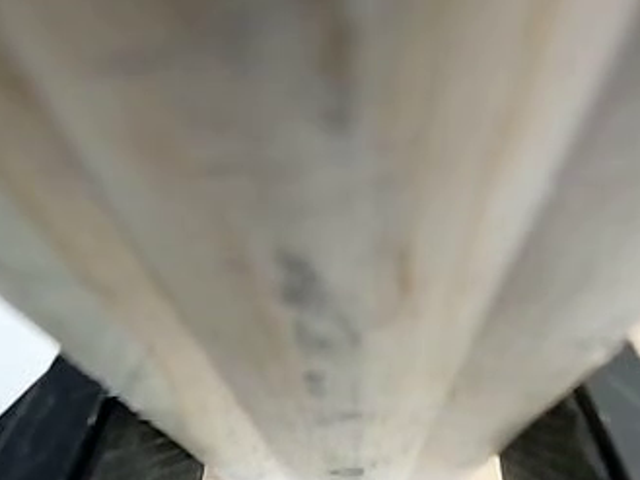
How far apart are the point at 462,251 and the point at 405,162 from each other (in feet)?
0.033

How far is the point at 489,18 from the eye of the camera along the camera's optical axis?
29mm

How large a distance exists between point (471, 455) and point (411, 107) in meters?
0.060

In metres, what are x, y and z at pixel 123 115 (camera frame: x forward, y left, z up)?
(0.035, 0.011, 0.007)

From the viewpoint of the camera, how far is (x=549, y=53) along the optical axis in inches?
1.23

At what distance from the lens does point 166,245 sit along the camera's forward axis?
1.73 inches

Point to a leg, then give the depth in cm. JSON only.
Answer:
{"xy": [323, 123], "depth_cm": 3.4}

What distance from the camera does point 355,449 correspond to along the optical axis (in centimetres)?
6.8

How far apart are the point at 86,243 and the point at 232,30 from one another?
22 mm

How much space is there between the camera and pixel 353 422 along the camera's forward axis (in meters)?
0.062

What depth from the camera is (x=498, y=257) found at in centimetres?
4.3

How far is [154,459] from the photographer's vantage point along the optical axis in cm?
7.1

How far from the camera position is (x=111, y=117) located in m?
0.035

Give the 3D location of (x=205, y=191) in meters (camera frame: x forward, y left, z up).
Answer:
(0.039, 0.007, 0.003)
